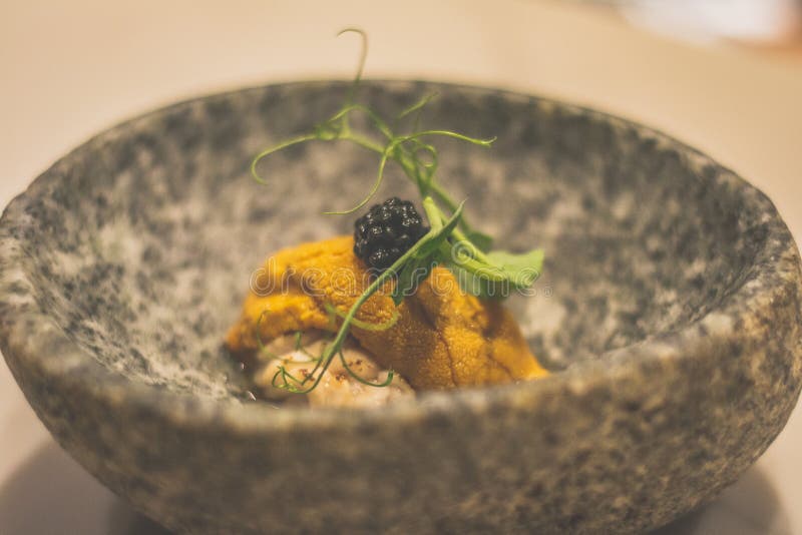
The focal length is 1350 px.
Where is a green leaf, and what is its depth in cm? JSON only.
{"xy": [499, 274], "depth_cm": 26.3}
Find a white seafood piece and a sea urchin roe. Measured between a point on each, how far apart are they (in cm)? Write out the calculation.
White seafood piece: pixel (332, 377), depth ≈ 26.0 cm
Sea urchin roe: pixel (416, 333), depth ≈ 26.4 cm
Offset in the image plane ≈ 1.8 cm
Depth offset = 26.4 - 26.0 = 0.4 cm
Distance = √(offset in the image plane² + depth offset²) = √(1.8² + 0.4²) = 1.8 cm
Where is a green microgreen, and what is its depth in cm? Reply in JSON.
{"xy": [437, 208], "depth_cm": 26.2}
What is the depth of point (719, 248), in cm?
26.9
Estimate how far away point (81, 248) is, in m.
0.272
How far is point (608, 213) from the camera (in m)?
0.303
